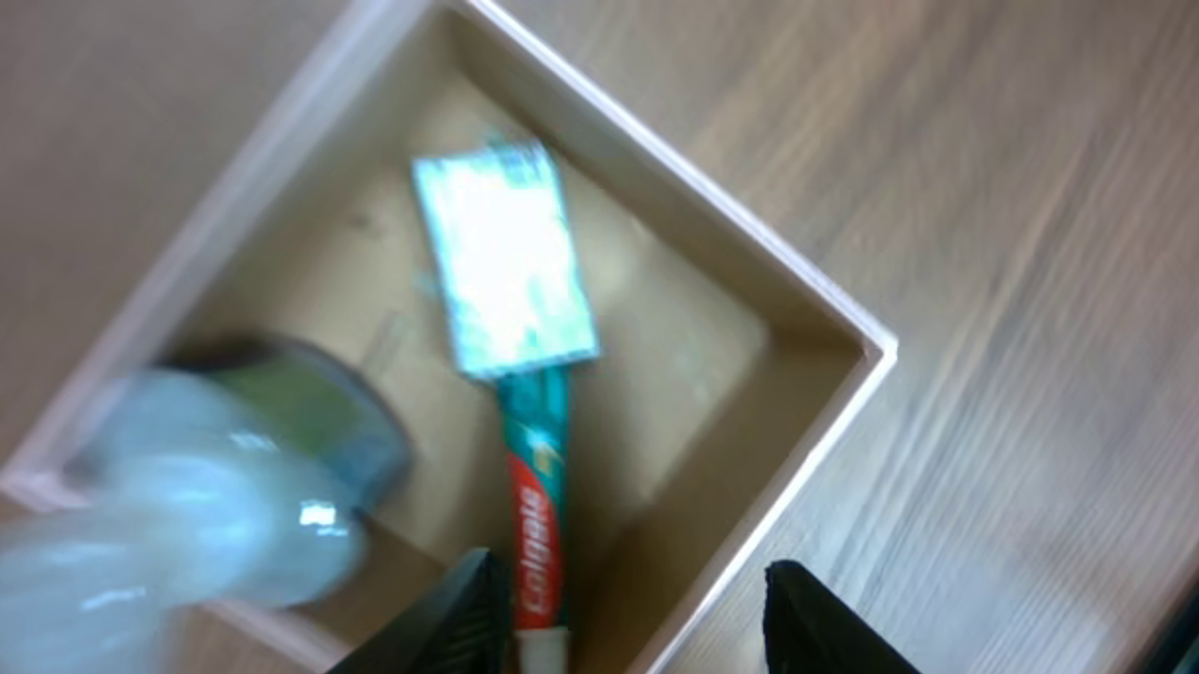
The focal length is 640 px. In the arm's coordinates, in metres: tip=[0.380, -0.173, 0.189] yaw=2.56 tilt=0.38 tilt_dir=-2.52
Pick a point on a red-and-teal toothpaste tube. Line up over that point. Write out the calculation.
Red-and-teal toothpaste tube: pixel (533, 393)
Spot straight below the gripper: (568, 387)
Gap right in the image ≈ -0.015 m
Gap up in the image ≈ -0.001 m
Image right, in the arm's axes = (cos(yaw), sin(yaw)) = (cos(2.56), sin(2.56)) = (-0.836, 0.549)
Image up, in the arm's axes = (-sin(yaw), cos(yaw)) = (-0.549, -0.836)
Move = gap right × image right + gap up × image up = -0.015 × (-0.836, 0.549) + (-0.001) × (-0.549, -0.836) = (0.013, -0.007) m
Goal = tip + move = (0.380, -0.173) + (0.013, -0.007) = (0.393, -0.180) m
Distance to move = √(0.013² + (-0.007)²) = 0.015 m
Lined up before moving (within 0.02 m)? 0.015 < 0.02, so yes
